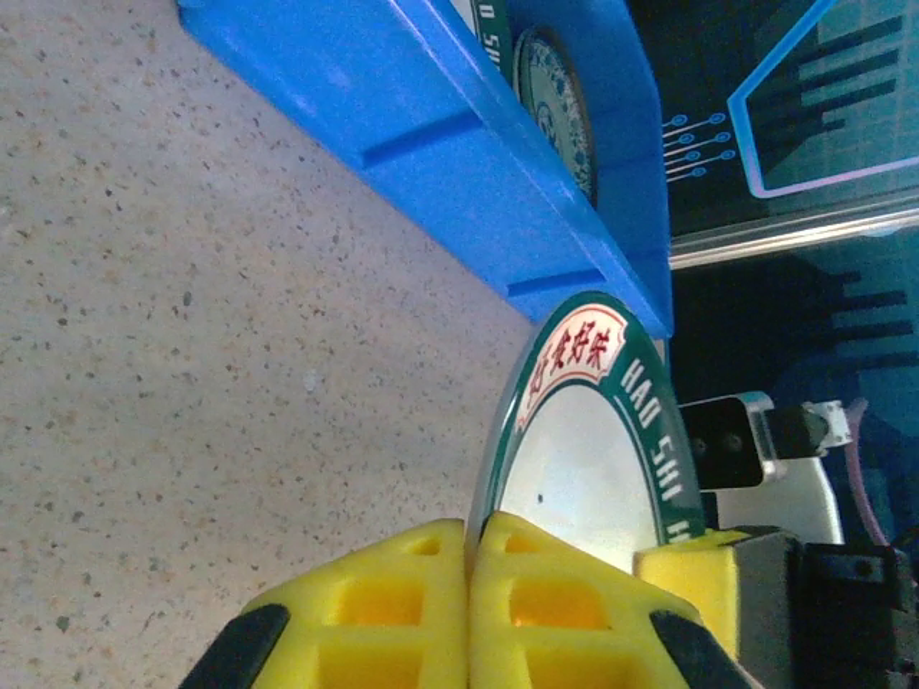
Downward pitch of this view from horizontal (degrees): 32°
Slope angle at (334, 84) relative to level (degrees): 84°
